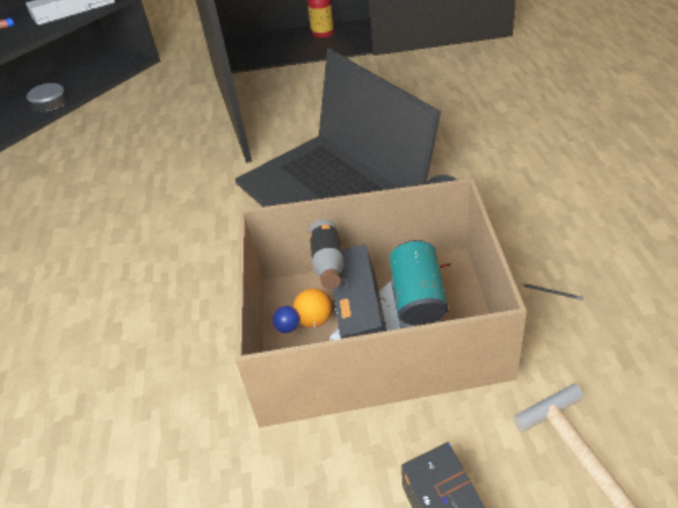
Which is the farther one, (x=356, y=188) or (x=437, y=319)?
(x=356, y=188)

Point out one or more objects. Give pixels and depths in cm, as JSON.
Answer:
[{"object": "bottle", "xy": [325, 252], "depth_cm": 101.6}, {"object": "can", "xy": [417, 283], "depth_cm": 93.0}, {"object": "hammer", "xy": [611, 489], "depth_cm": 84.9}]

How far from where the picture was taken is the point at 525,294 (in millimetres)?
1118

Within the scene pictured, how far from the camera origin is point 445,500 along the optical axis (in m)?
0.826

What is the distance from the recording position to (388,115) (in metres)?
1.278

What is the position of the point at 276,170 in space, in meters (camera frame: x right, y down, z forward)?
(-0.132, -0.184, 1.415)

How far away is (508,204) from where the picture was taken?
128.1cm

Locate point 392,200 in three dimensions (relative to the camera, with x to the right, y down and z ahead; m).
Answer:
(0.095, -0.094, 1.101)

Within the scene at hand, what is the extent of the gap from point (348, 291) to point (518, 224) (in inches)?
16.34

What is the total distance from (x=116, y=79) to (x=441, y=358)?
4.134ft

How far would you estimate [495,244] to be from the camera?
97.8 cm

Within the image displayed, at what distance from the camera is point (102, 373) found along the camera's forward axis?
1112 millimetres

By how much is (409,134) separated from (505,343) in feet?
1.626

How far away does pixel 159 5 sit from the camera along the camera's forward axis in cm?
209.6

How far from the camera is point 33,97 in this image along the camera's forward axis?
165.1 cm

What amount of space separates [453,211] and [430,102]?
0.533m
